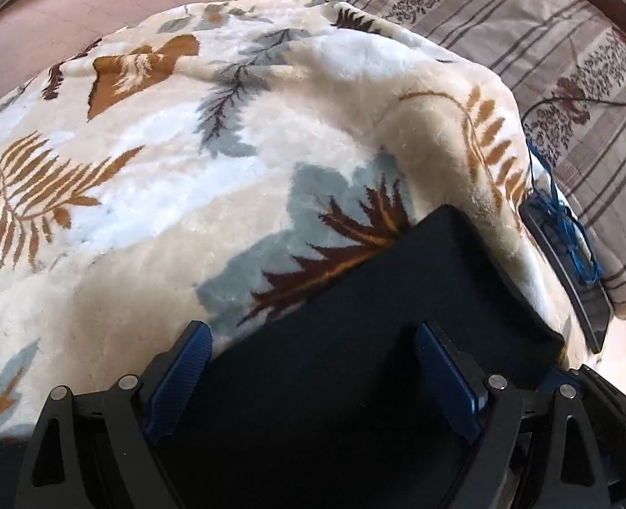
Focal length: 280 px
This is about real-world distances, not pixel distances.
Straight-line distance, the spot at [235, 126] to the spot at [403, 131]: 11cm.
The distance from the camera to the spot at [235, 126] exceeds that to the spot at [140, 259] by 5cm.
The z-distance from the camera to the spot at [250, 353] is 11cm.
The image puts the spot at [270, 313] at a depth of 12cm.
